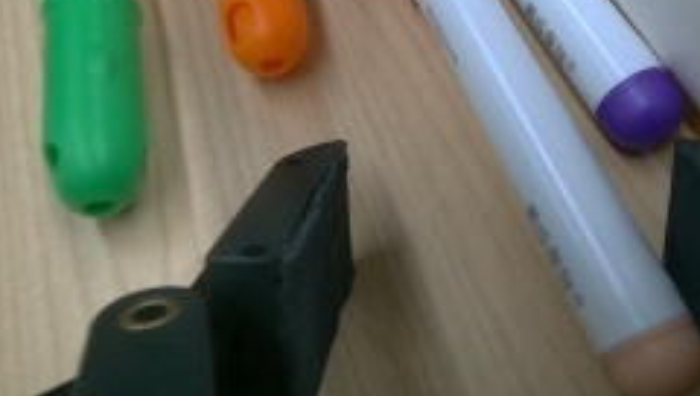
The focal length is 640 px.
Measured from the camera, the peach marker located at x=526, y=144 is 10.3 centimetres away.
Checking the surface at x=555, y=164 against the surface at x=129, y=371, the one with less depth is the surface at x=129, y=371.
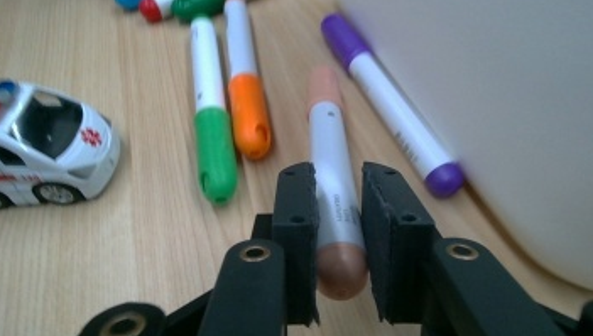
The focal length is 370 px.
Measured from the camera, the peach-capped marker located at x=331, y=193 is 10.7 centimetres away.
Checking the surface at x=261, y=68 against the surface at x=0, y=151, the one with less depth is the surface at x=0, y=151.
